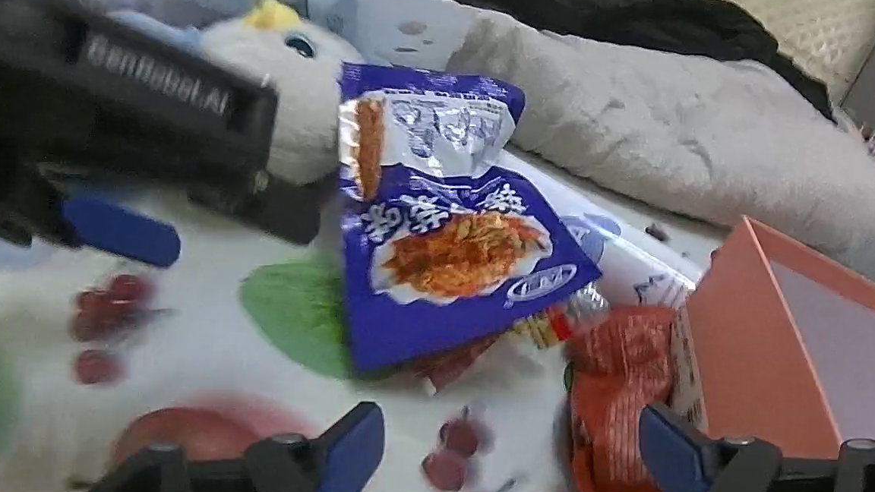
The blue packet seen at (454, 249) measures 11 centimetres across.
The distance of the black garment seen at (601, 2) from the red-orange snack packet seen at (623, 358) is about 53 centimetres.
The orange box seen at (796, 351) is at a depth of 18 centimetres.
